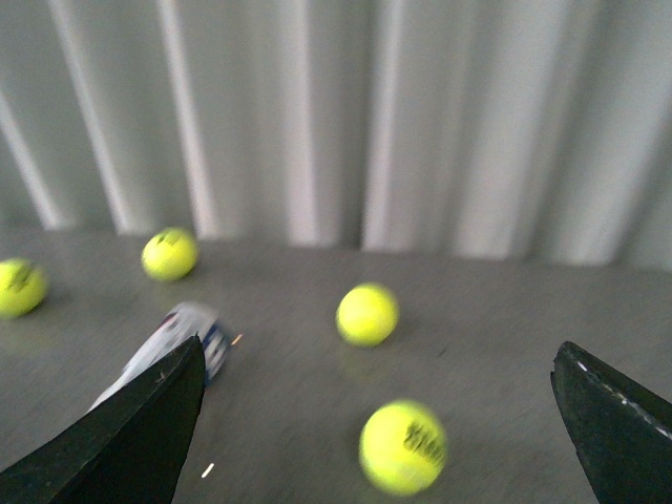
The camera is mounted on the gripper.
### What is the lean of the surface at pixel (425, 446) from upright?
45°

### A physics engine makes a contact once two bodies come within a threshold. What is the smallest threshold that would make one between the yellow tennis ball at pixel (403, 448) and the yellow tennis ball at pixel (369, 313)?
5.2in

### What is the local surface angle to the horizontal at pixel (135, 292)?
0°

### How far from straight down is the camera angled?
60°

